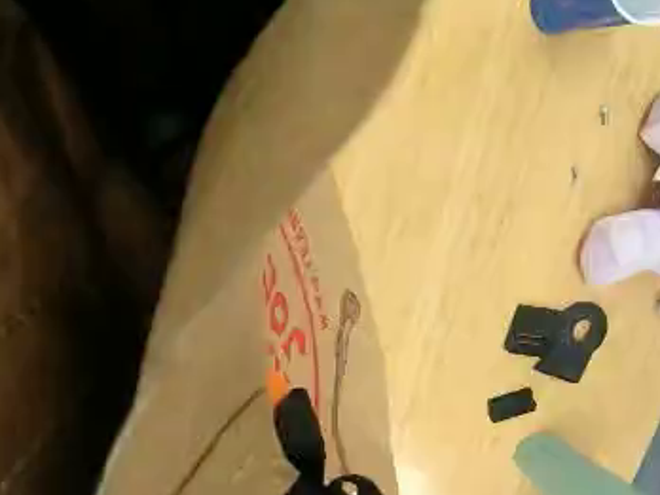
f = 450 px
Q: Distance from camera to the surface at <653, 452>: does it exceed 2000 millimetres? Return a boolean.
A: False
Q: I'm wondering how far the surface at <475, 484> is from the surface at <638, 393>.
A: 26.1 centimetres.
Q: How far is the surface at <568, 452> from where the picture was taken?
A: 62.3 centimetres.
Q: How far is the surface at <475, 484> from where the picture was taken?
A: 65.8 centimetres.
